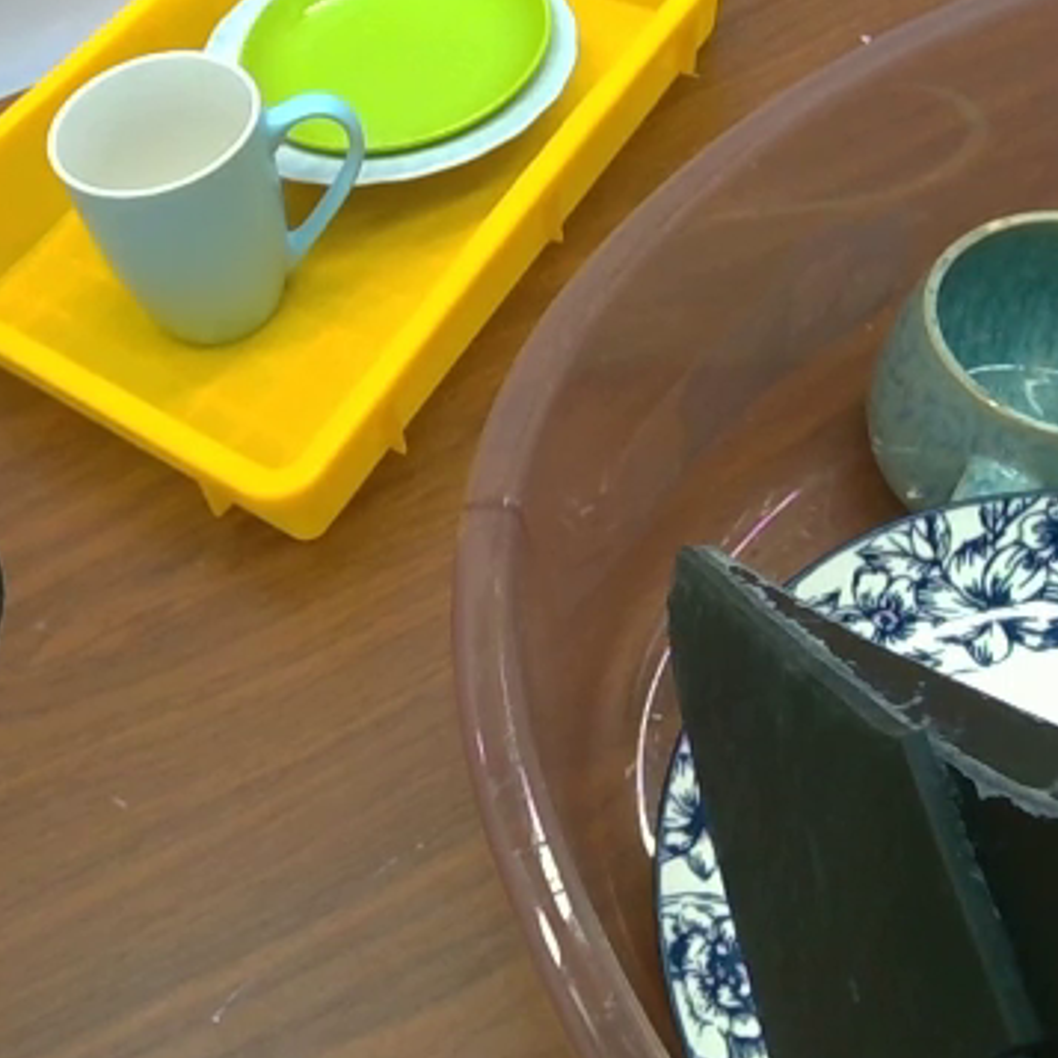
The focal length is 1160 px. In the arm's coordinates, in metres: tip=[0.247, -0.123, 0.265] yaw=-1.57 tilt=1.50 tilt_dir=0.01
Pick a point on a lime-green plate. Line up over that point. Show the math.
Lime-green plate: at (422, 31)
Spot straight below the gripper: (492, 973)
Error right in the picture ≈ -0.005 m
Error up in the picture ≈ 0.401 m
Picture right, in the arm's axes = (cos(yaw), sin(yaw)) = (cos(-1.57), sin(-1.57)) = (0.001, -1.000)
Picture up, in the arm's axes = (-sin(yaw), cos(yaw)) = (1.000, 0.001)
Move = error right × picture right + error up × picture up = -0.005 × (0.001, -1.000) + 0.401 × (1.000, 0.001) = (0.401, 0.005) m
Goal = tip + move = (0.247, -0.123) + (0.401, 0.005) = (0.648, -0.118) m
Distance to move = √(0.401² + 0.005²) = 0.401 m
Lined up before the move (within 0.02 m)? 0.401 ≥ 0.02, so no
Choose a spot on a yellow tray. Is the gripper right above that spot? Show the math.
Yellow tray: at (277, 419)
Spot straight below the gripper: (492, 973)
Error right in the picture ≈ -0.075 m
Error up in the picture ≈ 0.209 m
Picture right, in the arm's axes = (cos(yaw), sin(yaw)) = (cos(-1.57), sin(-1.57)) = (0.001, -1.000)
Picture up, in the arm's axes = (-sin(yaw), cos(yaw)) = (1.000, 0.001)
Move = error right × picture right + error up × picture up = -0.075 × (0.001, -1.000) + 0.209 × (1.000, 0.001) = (0.209, 0.075) m
Goal = tip + move = (0.247, -0.123) + (0.209, 0.075) = (0.456, -0.048) m
Distance to move = √(0.209² + 0.075²) = 0.222 m
Lined up (within 0.02 m)? 0.222 ≥ 0.02, so no
